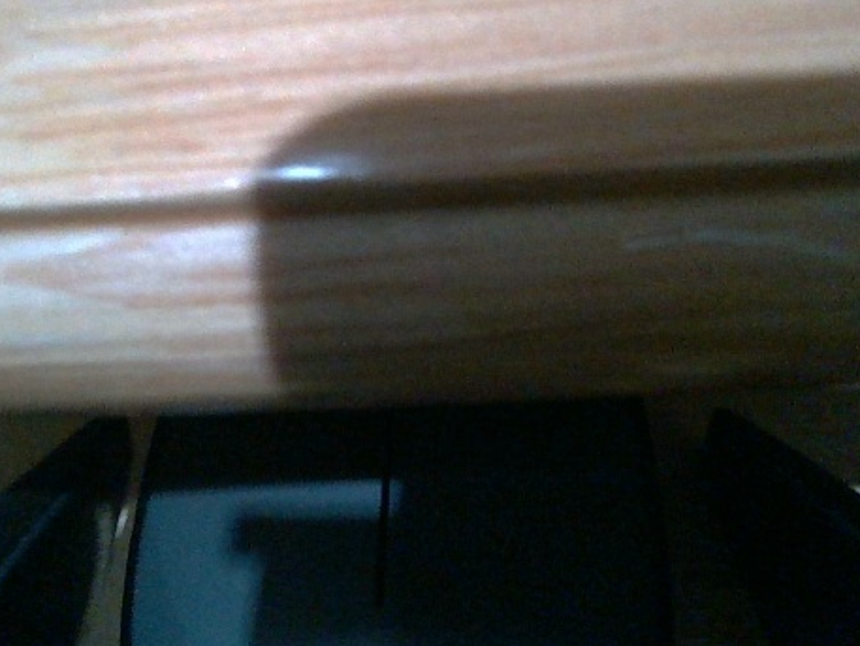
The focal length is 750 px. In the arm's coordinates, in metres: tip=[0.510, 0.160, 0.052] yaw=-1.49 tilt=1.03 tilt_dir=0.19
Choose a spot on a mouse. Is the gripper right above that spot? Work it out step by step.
Mouse: at (420, 558)
Spot straight below the gripper: (398, 435)
Error right in the image ≈ 0.004 m
Error up in the image ≈ -0.018 m
Image right, in the arm's axes = (cos(yaw), sin(yaw)) = (cos(-1.49), sin(-1.49)) = (0.081, -0.997)
Image up, in the arm's axes = (-sin(yaw), cos(yaw)) = (0.997, 0.081)
Move = error right × image right + error up × image up = 0.004 × (0.081, -0.997) + (-0.018) × (0.997, 0.081) = (-0.018, -0.005) m
Goal = tip + move = (0.510, 0.160) + (-0.018, -0.005) = (0.492, 0.155) m
Length of the move = √((-0.018)² + (-0.005)²) = 0.019 m
Lined up (within 0.02 m)? 0.019 < 0.02, so yes
